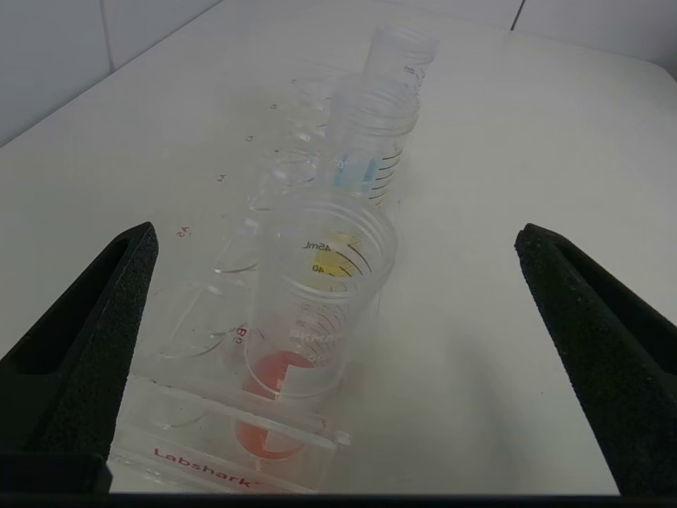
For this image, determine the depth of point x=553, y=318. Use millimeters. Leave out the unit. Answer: 109
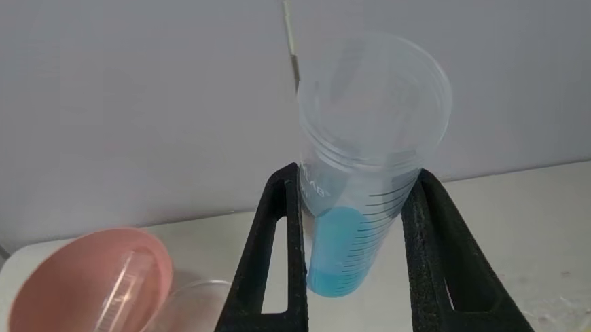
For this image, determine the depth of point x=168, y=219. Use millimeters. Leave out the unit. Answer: 552
